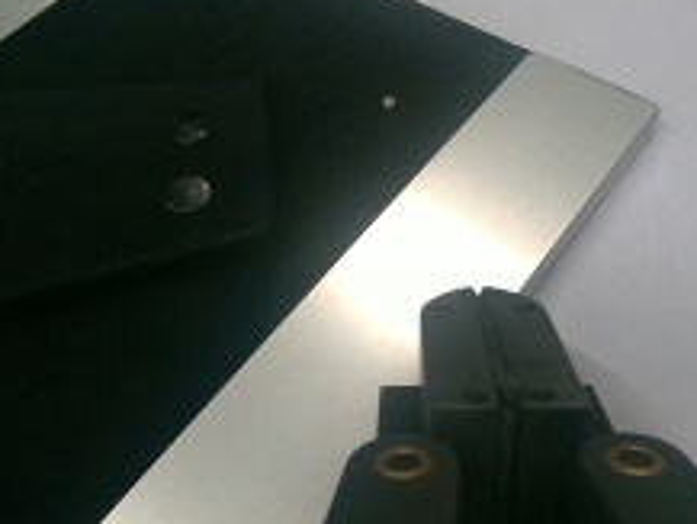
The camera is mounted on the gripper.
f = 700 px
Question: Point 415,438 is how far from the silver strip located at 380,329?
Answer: About 1.9 inches.

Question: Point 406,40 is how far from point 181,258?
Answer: About 2.8 inches.

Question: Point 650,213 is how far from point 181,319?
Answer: About 3.4 inches.

